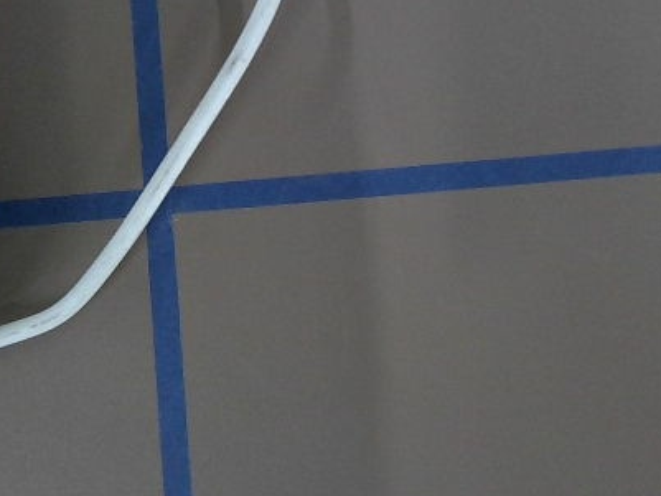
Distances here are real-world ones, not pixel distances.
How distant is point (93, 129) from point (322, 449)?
14.3 centimetres

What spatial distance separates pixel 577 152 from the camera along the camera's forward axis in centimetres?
28.0

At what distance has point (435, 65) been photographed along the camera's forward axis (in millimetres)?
279

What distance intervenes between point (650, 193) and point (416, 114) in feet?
0.292

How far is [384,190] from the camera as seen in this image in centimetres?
27.9

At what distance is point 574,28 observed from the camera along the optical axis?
27.9cm

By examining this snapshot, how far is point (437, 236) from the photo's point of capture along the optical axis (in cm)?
27.9

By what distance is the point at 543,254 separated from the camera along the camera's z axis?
0.280 metres

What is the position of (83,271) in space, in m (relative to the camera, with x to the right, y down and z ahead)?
(-0.090, 0.008, 0.278)

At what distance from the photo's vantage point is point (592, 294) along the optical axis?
0.920 feet

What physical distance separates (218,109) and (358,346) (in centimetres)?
9.8

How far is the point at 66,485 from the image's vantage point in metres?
0.278

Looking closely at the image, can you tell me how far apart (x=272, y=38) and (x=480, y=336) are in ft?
0.435

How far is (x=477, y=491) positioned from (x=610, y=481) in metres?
0.047

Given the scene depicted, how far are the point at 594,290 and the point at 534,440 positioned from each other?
0.189 ft

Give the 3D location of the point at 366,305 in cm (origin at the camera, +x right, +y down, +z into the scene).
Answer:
(1.3, 2.1, 27.9)

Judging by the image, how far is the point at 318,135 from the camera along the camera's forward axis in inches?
10.96

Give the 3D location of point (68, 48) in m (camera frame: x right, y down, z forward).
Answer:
(-0.097, -0.074, 0.277)
